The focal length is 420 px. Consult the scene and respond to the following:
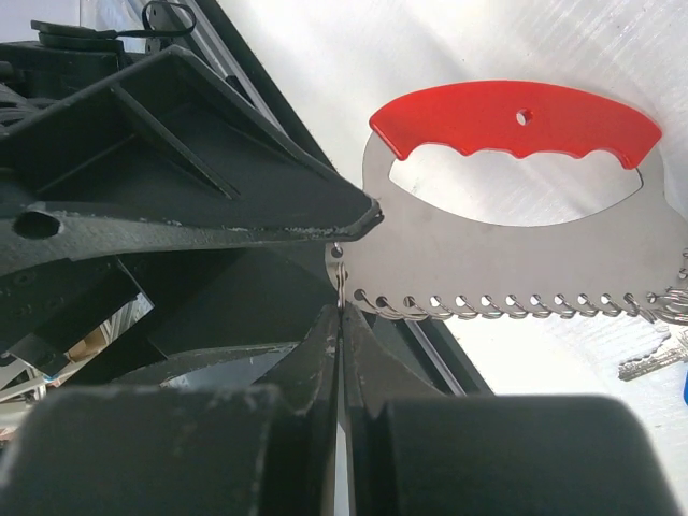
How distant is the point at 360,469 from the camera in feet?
0.18

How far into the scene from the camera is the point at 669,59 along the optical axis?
0.16 meters

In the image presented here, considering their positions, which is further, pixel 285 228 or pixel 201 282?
pixel 201 282

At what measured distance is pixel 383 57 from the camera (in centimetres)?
25.2

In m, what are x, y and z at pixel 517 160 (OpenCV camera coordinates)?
(0.087, -0.052, 0.211)

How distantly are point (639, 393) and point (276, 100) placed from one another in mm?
306

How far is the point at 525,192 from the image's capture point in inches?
8.37

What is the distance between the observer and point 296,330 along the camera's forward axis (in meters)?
0.16

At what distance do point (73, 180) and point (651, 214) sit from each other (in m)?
0.21

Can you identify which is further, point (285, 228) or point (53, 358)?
point (53, 358)

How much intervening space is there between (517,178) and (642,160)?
5.5 centimetres

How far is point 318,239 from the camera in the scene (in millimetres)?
107

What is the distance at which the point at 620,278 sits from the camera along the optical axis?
16.0 cm

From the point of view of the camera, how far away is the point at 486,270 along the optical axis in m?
0.16

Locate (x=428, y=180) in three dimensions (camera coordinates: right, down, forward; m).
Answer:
(0.050, -0.050, 0.252)

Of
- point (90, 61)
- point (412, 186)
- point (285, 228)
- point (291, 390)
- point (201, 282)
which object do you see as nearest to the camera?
point (291, 390)

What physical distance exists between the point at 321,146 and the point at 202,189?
0.691ft
